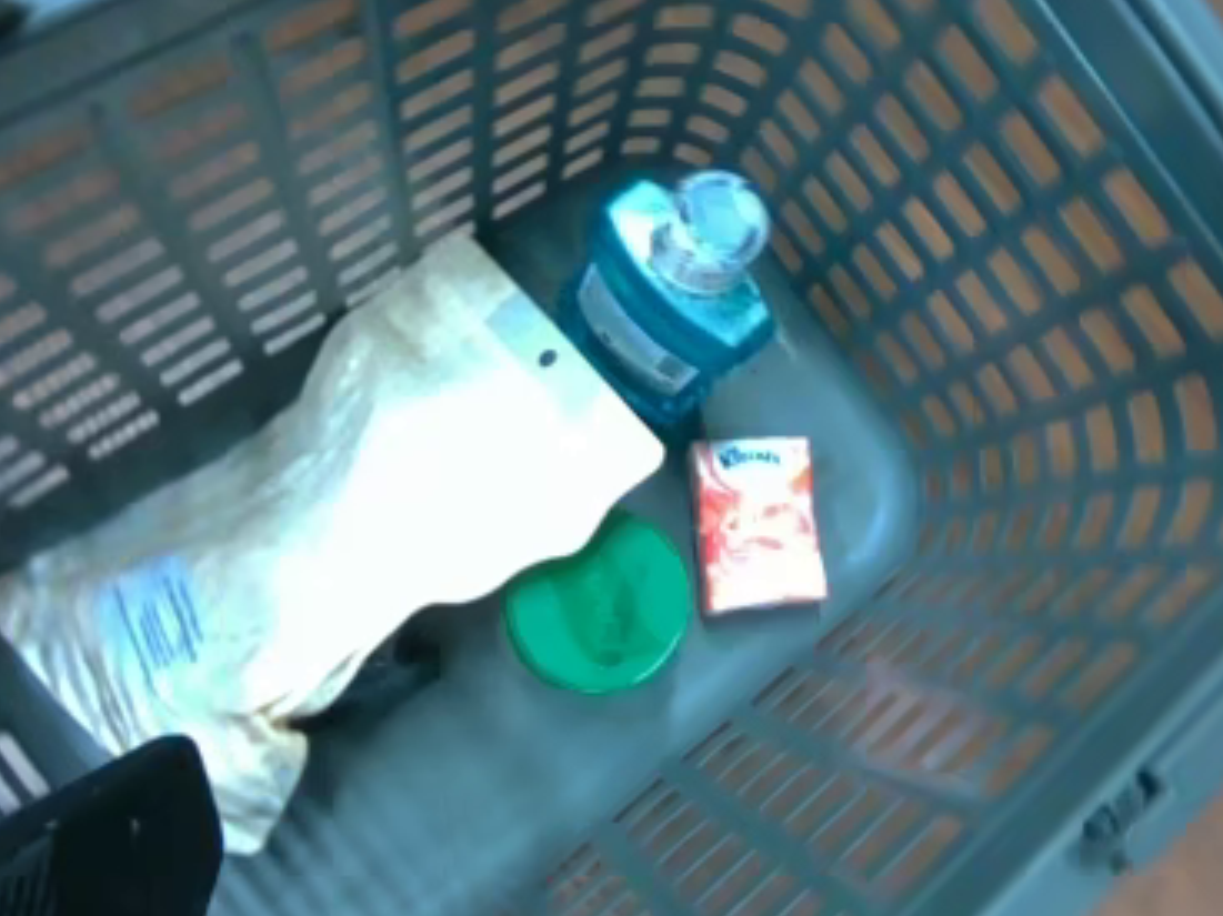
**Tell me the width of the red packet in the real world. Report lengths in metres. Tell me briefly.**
The real width of the red packet is roughly 0.052 m.

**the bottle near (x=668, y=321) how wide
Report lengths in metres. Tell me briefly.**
Width-wise, the bottle near (x=668, y=321) comes in at 0.072 m.

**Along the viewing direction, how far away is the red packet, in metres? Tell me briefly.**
The camera sees the red packet at a depth of 0.459 m.

